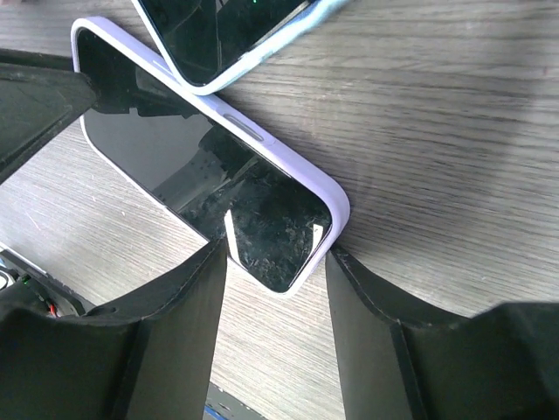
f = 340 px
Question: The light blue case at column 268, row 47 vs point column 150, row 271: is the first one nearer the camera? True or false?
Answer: True.

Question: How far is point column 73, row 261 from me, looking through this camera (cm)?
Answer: About 35.8cm.

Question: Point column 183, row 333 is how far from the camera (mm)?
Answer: About 87mm.

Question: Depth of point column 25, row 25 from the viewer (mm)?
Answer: About 195mm.

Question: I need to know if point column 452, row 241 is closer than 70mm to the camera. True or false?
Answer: False.

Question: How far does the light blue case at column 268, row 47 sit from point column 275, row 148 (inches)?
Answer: About 1.4in.

